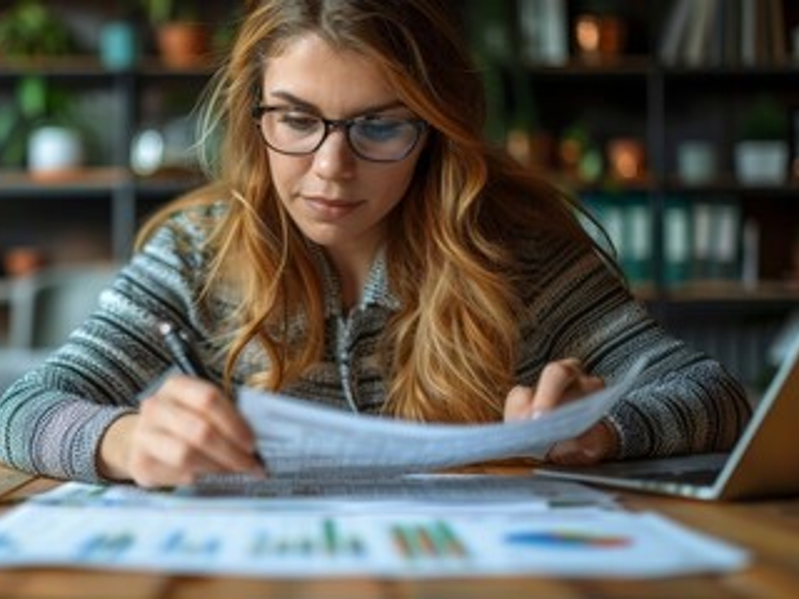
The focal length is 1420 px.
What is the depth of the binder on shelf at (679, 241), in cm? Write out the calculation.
Edges: (677, 199), (677, 282)
True size: about 28.1 cm
Size in pixels = 282 - 199 = 83 px
Depth = focal length * true size / size in pixels = 1420 * 28.1 / 83 = 480.7 cm
